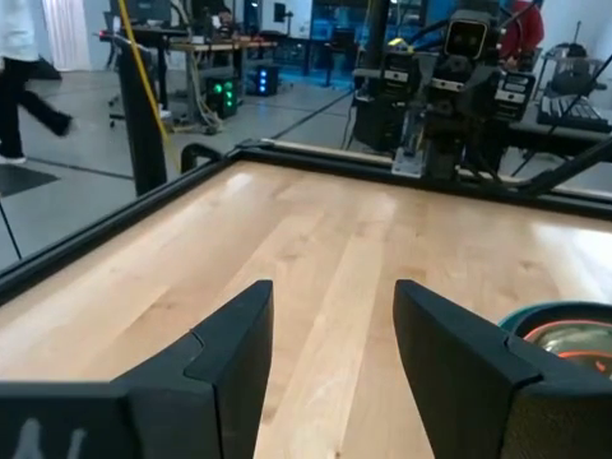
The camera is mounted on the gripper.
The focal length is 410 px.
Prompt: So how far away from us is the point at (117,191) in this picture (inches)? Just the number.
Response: 115.2

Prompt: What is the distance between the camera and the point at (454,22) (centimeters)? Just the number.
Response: 52.6

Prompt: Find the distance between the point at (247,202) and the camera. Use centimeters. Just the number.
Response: 60.1

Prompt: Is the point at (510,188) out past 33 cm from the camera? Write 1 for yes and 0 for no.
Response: 1

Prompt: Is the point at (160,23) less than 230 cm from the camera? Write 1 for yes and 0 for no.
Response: 0

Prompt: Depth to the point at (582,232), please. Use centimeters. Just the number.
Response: 60.6

